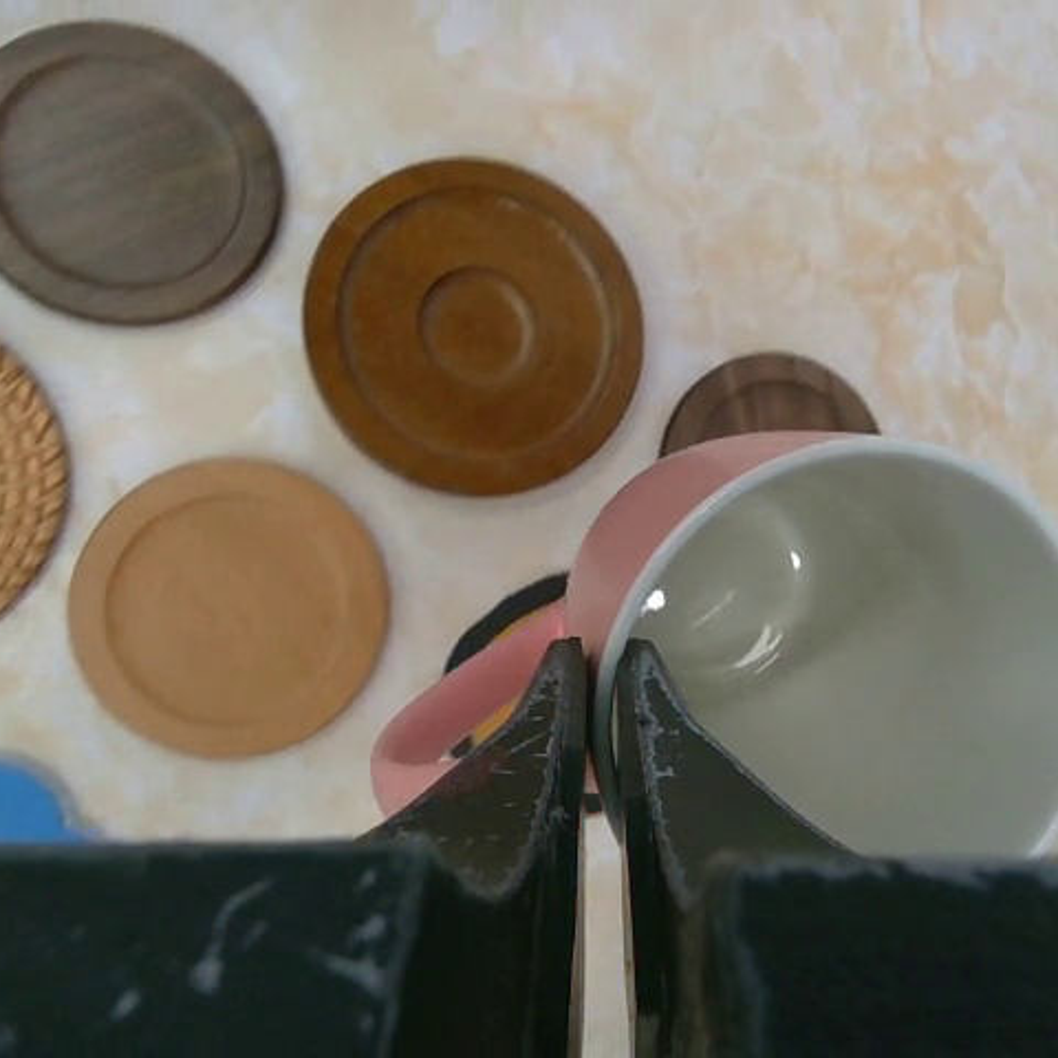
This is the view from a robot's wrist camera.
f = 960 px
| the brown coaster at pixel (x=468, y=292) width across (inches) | 4 |
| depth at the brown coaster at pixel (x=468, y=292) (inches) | 12 |
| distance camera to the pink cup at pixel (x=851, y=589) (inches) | 7 |
